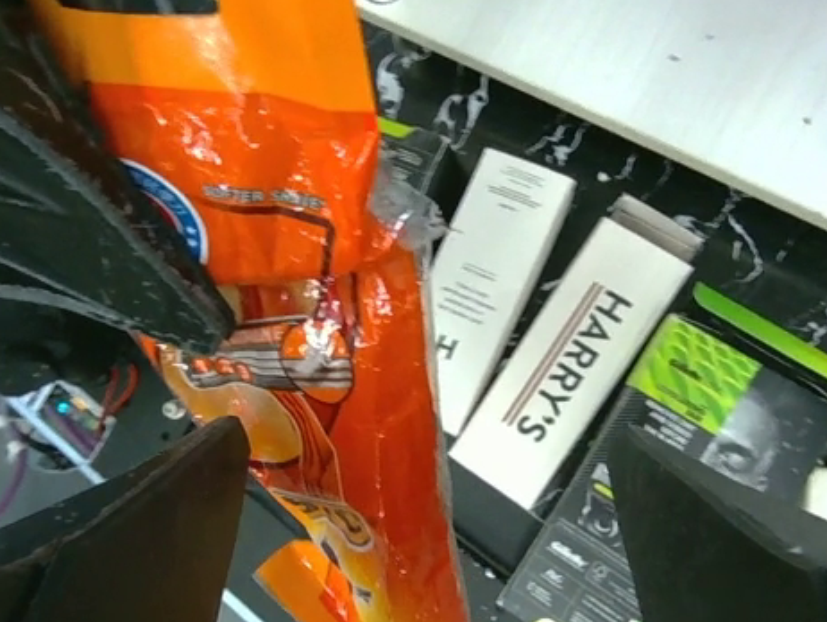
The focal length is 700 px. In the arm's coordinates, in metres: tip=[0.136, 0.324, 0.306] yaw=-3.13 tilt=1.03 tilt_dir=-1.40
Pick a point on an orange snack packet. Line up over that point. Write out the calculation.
Orange snack packet: at (208, 31)
Where the gripper would land: (419, 443)
Error right in the image ≈ -0.008 m
Error up in the image ≈ 0.052 m
Image right, in the arm's axes = (cos(yaw), sin(yaw)) = (cos(-3.13), sin(-3.13)) = (-1.000, -0.012)
Image up, in the arm's axes = (-sin(yaw), cos(yaw)) = (0.012, -1.000)
Move = error right × image right + error up × image up = -0.008 × (-1.000, -0.012) + 0.052 × (0.012, -1.000) = (0.009, -0.052) m
Goal = tip + move = (0.136, 0.324) + (0.009, -0.052) = (0.145, 0.272) m
Length of the move = √(0.009² + (-0.052)²) = 0.053 m
Lined up before the move (within 0.02 m)? 0.053 ≥ 0.02, so no
